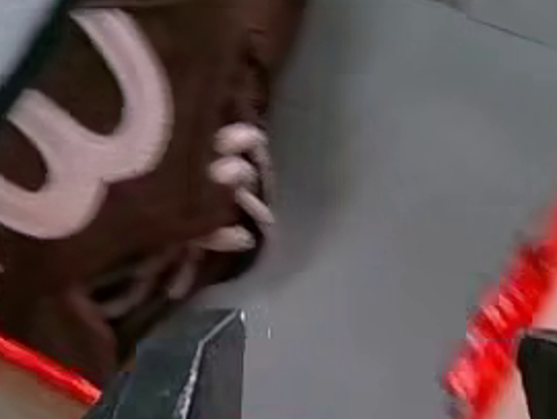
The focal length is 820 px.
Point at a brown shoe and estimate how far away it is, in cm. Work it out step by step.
Position in the image: (102, 192)
Edge pixels: (29, 51), (272, 223)
Size in the image = √((272 - 29)² + (223 - 51)²) = 298 px
Physical size ≈ 8.0 cm
Depth = focal length · physical size / size in the image = 820 · 8.0 / 298 = 22.0 cm
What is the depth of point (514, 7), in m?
0.263
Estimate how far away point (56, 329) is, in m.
0.203
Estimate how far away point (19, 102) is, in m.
0.213
